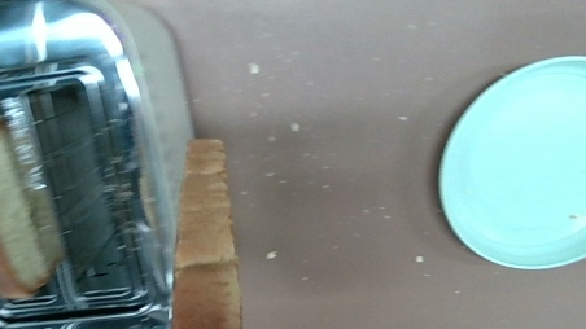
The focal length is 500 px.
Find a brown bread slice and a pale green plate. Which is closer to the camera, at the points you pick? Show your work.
Brown bread slice: pixel (208, 294), depth ≈ 13.6 cm
Pale green plate: pixel (550, 163), depth ≈ 46.9 cm
Comparison: 13.6 < 46.9
Answer: brown bread slice
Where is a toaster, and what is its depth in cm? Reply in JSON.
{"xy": [26, 34], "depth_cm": 27.9}
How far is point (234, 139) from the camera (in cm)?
47.8
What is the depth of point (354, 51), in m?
0.447
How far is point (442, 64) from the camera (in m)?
0.447
